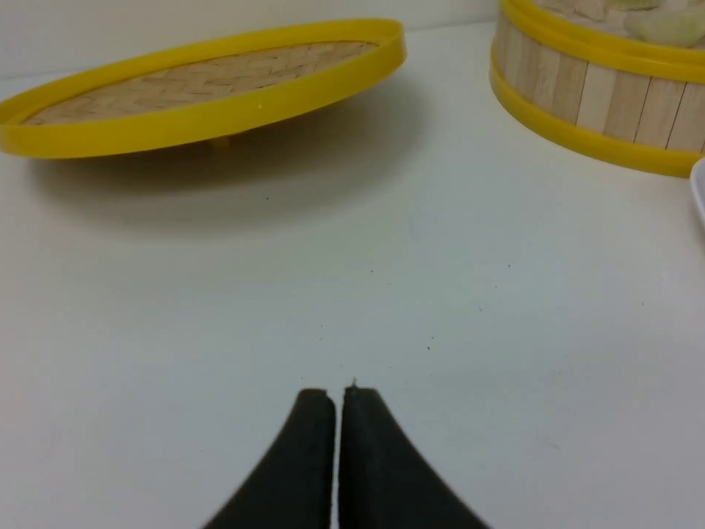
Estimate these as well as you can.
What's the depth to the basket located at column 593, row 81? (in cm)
39.3 centimeters
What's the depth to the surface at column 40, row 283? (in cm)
35.0 centimeters
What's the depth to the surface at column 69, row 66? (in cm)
54.6 centimeters
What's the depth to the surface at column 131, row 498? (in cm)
25.5 centimeters
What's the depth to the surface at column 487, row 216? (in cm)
38.0 centimeters
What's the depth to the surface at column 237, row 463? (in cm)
26.5 centimeters
